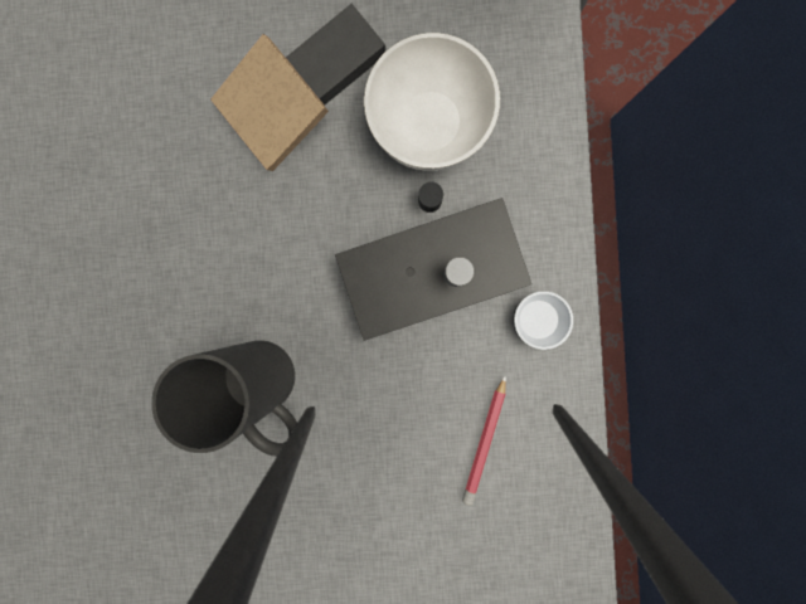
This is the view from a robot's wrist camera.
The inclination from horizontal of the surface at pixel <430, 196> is 1 degree.
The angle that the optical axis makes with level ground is 88 degrees.
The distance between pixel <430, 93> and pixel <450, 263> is 17.7 cm.
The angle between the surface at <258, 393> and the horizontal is 90 degrees.
